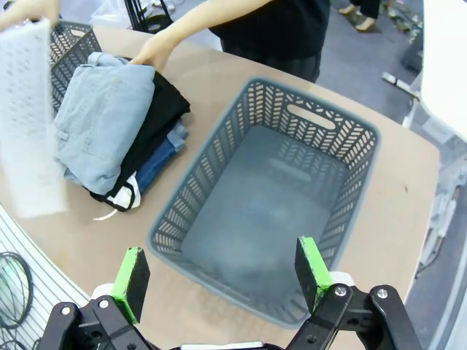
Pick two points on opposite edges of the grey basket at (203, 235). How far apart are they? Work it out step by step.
Actual span ≈ 22.1 cm
Opposite edges: (197, 155), (348, 239)
Span in pixels = sqrt((348 - 197)^2 + (239 - 155)^2) = 173 px
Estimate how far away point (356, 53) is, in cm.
174.2
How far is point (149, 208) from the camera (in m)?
0.456
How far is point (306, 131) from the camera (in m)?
0.447
